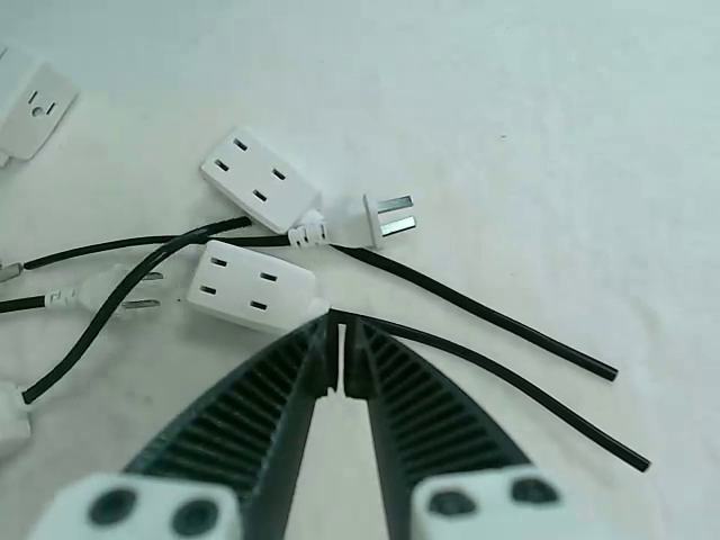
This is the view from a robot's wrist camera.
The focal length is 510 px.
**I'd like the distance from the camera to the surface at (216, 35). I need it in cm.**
It's roughly 26.9 centimetres from the lens.

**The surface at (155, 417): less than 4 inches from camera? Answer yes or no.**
No.

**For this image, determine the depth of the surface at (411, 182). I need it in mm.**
About 232 millimetres from the camera.

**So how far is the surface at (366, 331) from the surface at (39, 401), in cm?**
Approximately 16.9 centimetres.

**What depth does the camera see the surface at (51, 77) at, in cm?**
I'd estimate 25.0 centimetres.

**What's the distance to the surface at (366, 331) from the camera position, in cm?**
The camera is 13.2 centimetres from the surface at (366, 331).

